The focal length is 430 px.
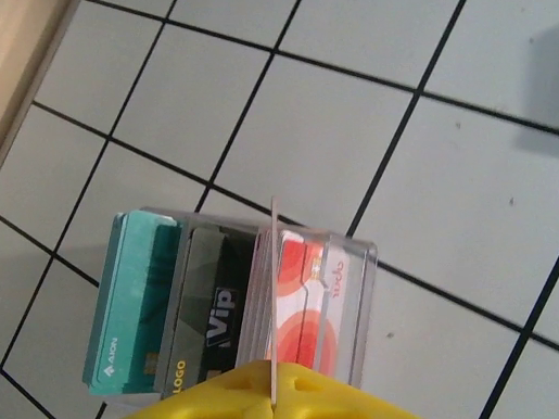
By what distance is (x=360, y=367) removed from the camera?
23.2cm

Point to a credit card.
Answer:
(272, 282)

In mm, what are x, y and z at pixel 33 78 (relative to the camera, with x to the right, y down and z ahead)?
(-220, -117, 378)

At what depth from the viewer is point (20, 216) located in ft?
1.124

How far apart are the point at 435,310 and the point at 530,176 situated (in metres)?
0.084

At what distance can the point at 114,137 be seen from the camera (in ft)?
1.067

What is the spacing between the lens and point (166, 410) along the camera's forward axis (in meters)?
0.068

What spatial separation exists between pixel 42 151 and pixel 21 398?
0.195m

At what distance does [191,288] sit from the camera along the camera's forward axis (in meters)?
0.207

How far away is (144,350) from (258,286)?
6.8cm

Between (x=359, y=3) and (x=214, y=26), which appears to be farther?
(x=214, y=26)

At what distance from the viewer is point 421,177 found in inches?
9.58

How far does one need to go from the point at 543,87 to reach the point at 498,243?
0.086 m

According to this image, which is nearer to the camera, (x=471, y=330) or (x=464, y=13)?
(x=471, y=330)

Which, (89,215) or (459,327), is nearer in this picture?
(459,327)

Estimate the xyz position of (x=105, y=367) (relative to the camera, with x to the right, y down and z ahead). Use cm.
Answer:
(-8.4, 7.6, 20.0)

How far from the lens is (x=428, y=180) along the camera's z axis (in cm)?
24.2

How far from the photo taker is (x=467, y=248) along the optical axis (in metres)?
0.228
